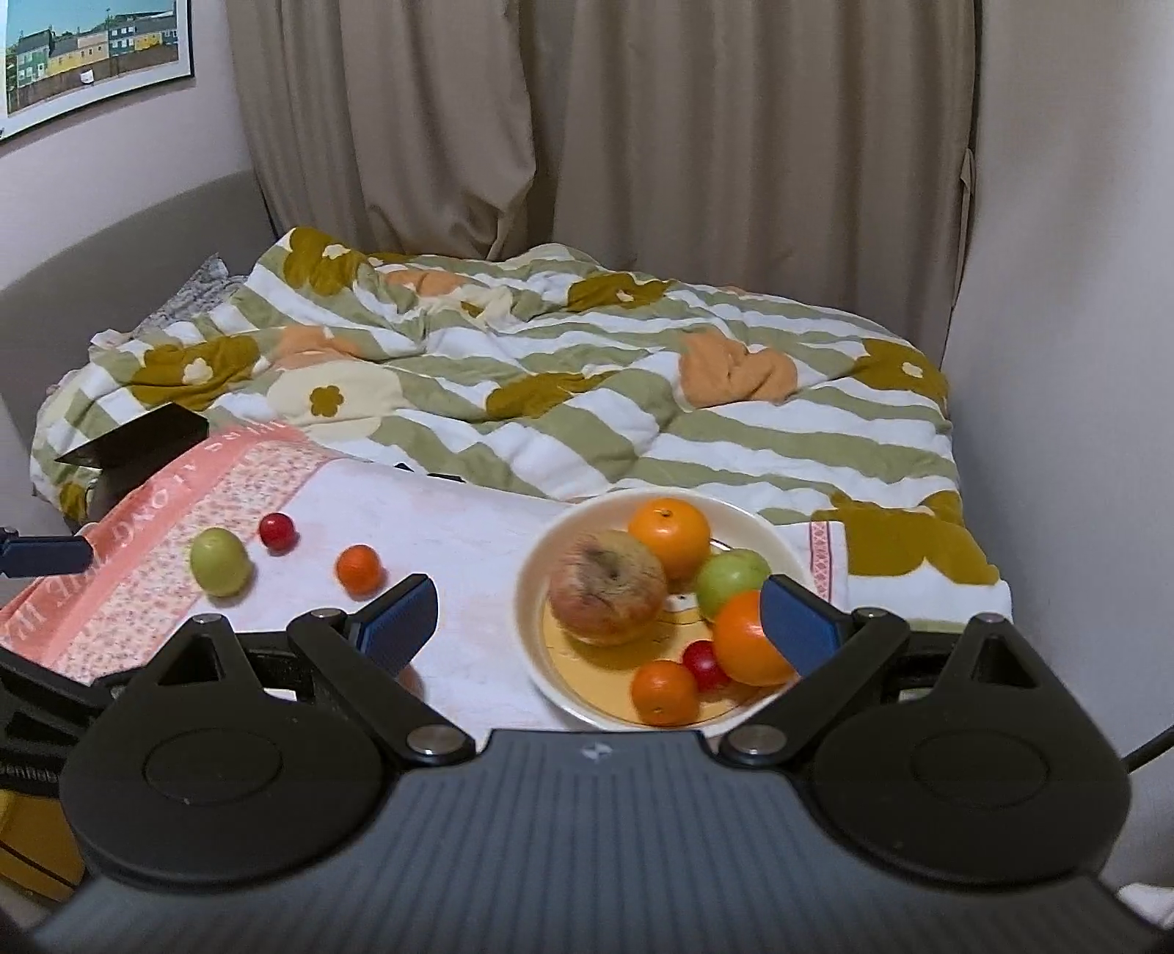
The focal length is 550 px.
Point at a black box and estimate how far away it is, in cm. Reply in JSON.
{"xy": [140, 441], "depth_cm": 76.2}
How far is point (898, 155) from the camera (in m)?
1.027
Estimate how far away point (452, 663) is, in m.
0.332
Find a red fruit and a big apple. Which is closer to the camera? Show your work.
Red fruit: at (277, 530), depth ≈ 39.9 cm
Big apple: at (607, 588), depth ≈ 30.5 cm
Depths: 30.5 < 39.9
Closer to the camera: big apple
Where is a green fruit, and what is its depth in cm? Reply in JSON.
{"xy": [219, 562], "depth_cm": 34.5}
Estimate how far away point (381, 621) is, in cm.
10.0
